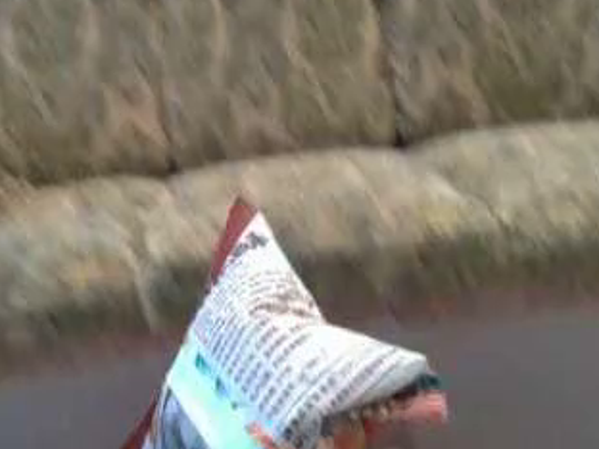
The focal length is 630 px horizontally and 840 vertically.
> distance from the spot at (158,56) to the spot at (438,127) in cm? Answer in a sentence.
The distance separating the spot at (158,56) and the spot at (438,127) is roughly 66 centimeters.
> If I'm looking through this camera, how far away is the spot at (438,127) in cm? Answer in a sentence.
The depth of the spot at (438,127) is 151 centimeters.
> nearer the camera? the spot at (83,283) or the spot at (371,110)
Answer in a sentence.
Of the spot at (371,110) and the spot at (83,283), the one nearer the lens is the spot at (83,283).
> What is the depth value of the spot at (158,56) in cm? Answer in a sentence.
The estimated depth of the spot at (158,56) from the camera is 146 centimeters.
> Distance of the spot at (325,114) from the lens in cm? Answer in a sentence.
Along the camera's viewing axis, the spot at (325,114) is 149 centimeters out.
